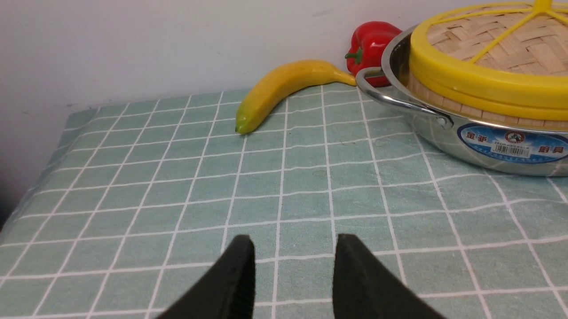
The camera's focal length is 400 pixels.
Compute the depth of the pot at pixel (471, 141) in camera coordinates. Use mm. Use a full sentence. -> The camera is separated from the pot at pixel (471, 141) by 323 millimetres.
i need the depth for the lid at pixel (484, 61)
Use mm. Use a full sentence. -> The distance between the lens and the lid at pixel (484, 61) is 314 millimetres.
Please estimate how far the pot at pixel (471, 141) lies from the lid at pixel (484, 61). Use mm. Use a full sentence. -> The lid at pixel (484, 61) lies at a distance from the pot at pixel (471, 141) of about 63 millimetres.
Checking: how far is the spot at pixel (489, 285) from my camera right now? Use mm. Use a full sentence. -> The spot at pixel (489, 285) is at a depth of 274 millimetres.
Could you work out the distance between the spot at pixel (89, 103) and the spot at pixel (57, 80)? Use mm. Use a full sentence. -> The distance of the spot at pixel (89, 103) from the spot at pixel (57, 80) is about 51 millimetres.
